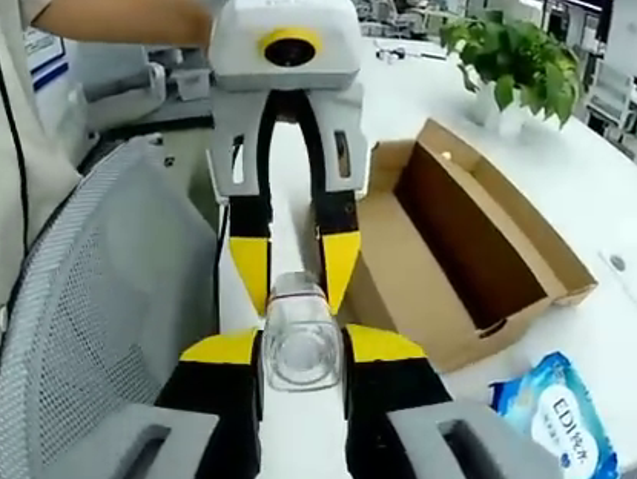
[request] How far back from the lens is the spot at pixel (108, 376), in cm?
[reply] That's 20 centimetres.
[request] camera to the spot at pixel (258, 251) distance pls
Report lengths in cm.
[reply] 17 centimetres, roughly.
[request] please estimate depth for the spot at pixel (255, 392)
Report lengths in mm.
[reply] Looks like 80 millimetres.
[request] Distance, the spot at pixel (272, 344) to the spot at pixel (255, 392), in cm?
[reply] Best guess: 3 centimetres.
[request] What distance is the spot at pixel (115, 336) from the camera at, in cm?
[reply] It's roughly 22 centimetres from the lens.
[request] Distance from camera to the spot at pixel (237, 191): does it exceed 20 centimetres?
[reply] No
